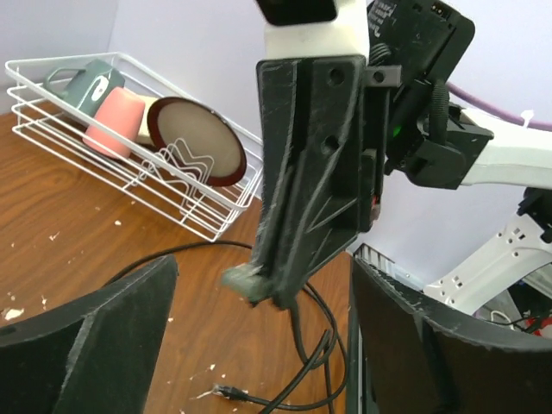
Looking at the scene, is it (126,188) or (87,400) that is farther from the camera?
(126,188)

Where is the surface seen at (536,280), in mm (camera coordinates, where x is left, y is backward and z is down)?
(-1006, -1309, 280)

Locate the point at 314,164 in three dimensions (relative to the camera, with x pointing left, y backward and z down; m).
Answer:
(-0.016, -0.165, -0.022)

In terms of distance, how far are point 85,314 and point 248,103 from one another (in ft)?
2.31

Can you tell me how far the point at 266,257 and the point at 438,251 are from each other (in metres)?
0.78

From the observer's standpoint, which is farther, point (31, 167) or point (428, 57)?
point (31, 167)

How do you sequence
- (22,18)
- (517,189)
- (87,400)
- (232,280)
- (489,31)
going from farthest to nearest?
1. (517,189)
2. (489,31)
3. (22,18)
4. (232,280)
5. (87,400)

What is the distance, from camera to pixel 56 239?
45.2 centimetres

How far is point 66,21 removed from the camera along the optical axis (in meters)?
0.58

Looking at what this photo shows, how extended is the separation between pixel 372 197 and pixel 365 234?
0.67 m

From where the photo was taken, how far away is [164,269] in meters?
0.13

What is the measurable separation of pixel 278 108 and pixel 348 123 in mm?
37

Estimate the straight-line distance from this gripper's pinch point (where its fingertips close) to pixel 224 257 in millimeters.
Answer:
453

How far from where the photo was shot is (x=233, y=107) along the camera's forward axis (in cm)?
75.2

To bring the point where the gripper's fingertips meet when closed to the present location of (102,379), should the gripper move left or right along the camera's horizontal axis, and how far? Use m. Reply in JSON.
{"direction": "left", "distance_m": 0.039}

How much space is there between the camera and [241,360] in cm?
46.4

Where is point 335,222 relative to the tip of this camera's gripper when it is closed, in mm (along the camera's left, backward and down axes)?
(-40, -51, -17)

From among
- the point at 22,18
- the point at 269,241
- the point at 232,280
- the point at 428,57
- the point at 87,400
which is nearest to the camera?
the point at 87,400

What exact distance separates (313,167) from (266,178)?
2.5cm

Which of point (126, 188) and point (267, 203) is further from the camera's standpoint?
point (126, 188)

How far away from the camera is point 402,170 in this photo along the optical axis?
10.90 inches

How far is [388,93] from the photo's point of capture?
18.0 cm

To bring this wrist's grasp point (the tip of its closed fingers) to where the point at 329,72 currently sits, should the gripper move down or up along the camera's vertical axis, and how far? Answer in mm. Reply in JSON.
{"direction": "up", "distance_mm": 91}

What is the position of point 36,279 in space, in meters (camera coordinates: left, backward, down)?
(0.297, -0.403, 0.085)

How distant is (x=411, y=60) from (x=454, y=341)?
0.21 meters

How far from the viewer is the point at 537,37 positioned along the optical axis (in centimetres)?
57.2

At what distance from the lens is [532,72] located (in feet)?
1.96
